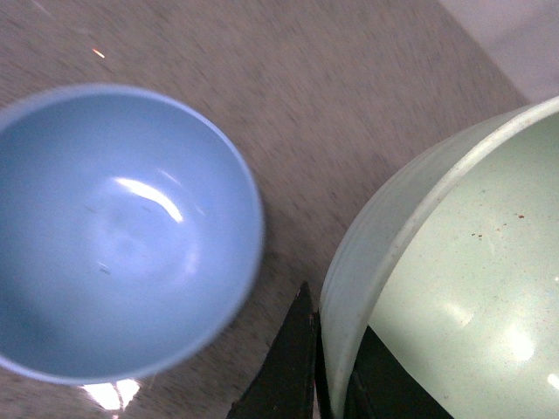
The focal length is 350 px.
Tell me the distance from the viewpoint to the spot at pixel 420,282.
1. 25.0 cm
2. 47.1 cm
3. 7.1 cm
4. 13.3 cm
4.
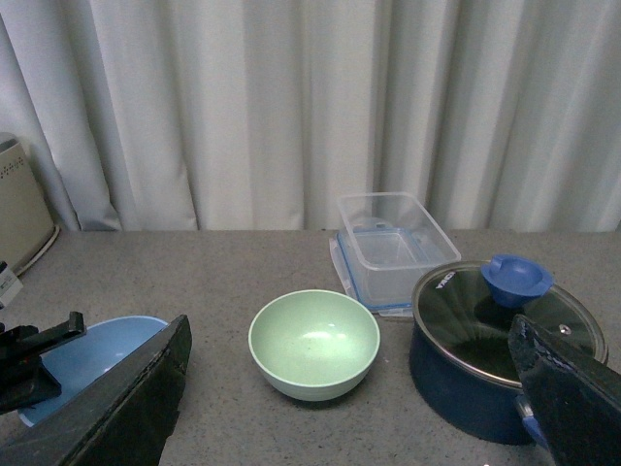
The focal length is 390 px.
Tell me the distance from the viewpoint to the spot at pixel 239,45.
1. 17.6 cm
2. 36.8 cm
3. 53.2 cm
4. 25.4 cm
3.
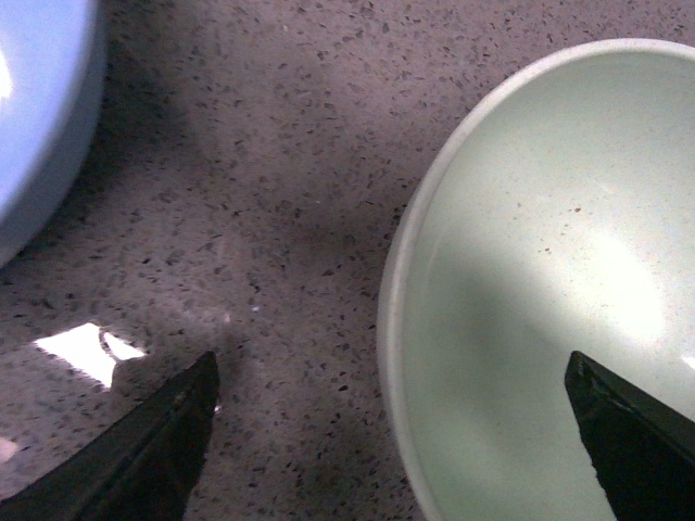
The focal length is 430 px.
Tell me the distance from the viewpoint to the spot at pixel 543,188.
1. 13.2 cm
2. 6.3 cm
1.
